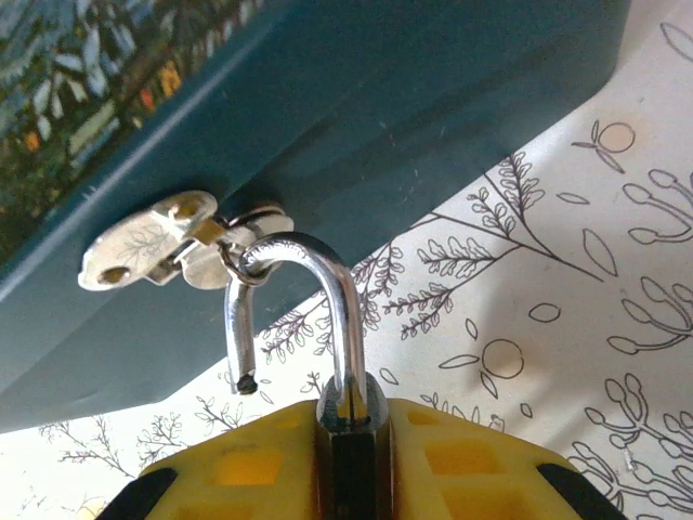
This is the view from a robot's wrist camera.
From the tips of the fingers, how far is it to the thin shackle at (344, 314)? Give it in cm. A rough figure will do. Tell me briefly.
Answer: 4 centimeters away.
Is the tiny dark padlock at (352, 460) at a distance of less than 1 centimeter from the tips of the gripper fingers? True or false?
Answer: False.
